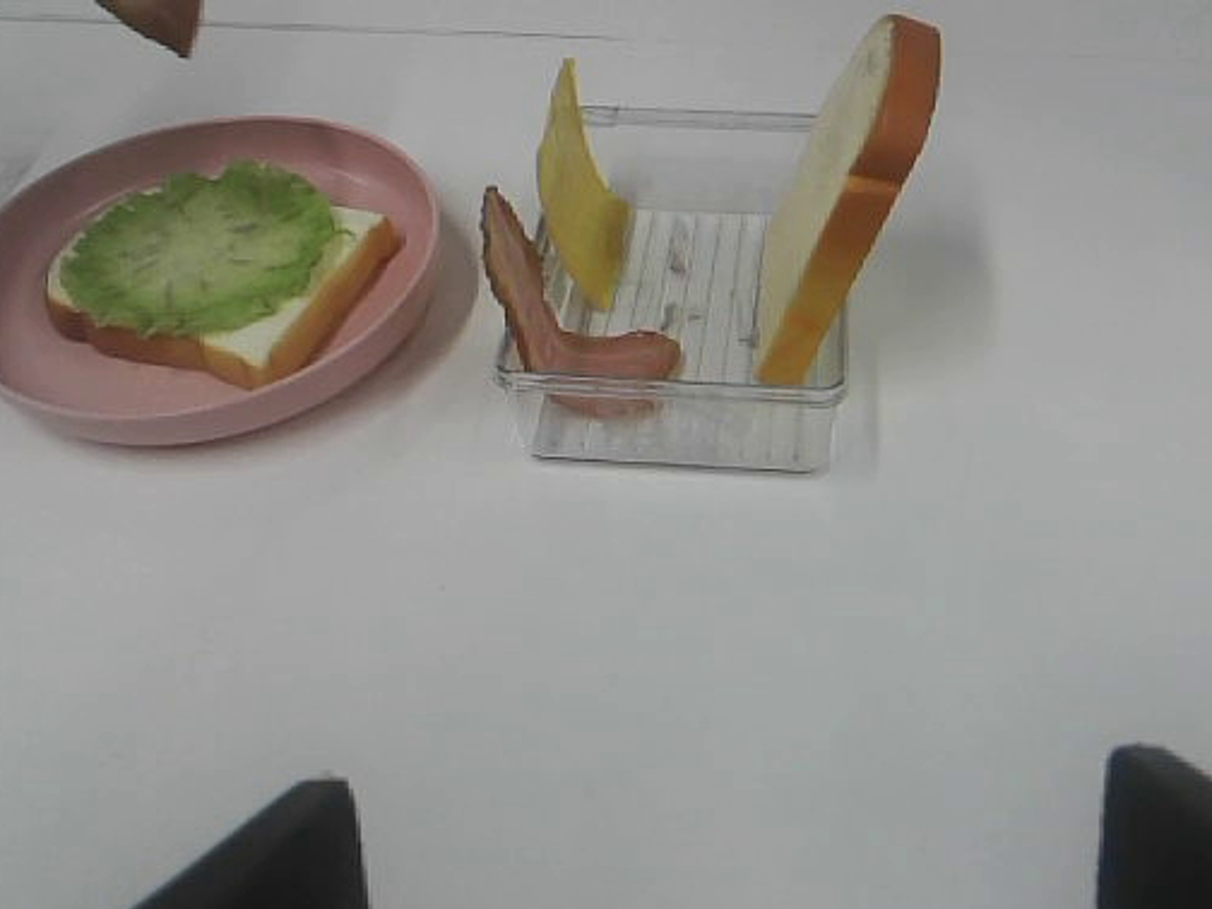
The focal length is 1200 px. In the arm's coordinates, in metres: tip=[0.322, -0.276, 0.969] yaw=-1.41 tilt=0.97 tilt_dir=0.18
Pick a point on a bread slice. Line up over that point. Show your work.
Bread slice: at (866, 138)
Spot straight below the gripper: below the image
Error right in the image: about 0.058 m
Error up in the image: about 0.311 m
Image right, in the arm's axes = (cos(yaw), sin(yaw)) = (cos(-1.41), sin(-1.41)) = (0.160, -0.987)
Image up, in the arm's axes = (-sin(yaw), cos(yaw)) = (0.987, 0.160)
Move = error right * image right + error up * image up = 0.058 * (0.160, -0.987) + 0.311 * (0.987, 0.160) = (0.316, -0.007) m
Target = tip + move = (0.322, -0.276) + (0.316, -0.007) = (0.638, -0.283) m
Length of the move = sqrt(0.316^2 + (-0.007)^2) = 0.316 m
Lined up already (within 0.02 m)? 0.316 >= 0.02, so no
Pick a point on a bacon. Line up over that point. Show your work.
Bacon: at (636, 354)
Spot straight below the gripper: below the image
Error right in the image: about -0.028 m
Error up in the image: about 0.301 m
Image right, in the arm's axes = (cos(yaw), sin(yaw)) = (cos(-1.41), sin(-1.41)) = (0.160, -0.987)
Image up, in the arm's axes = (-sin(yaw), cos(yaw)) = (0.987, 0.160)
Move = error right * image right + error up * image up = -0.028 * (0.160, -0.987) + 0.301 * (0.987, 0.160) = (0.293, 0.076) m
Target = tip + move = (0.322, -0.276) + (0.293, 0.076) = (0.615, -0.200) m
Length of the move = sqrt(0.293^2 + 0.076^2) = 0.303 m
Lined up already (within 0.02 m)? 0.303 >= 0.02, so no
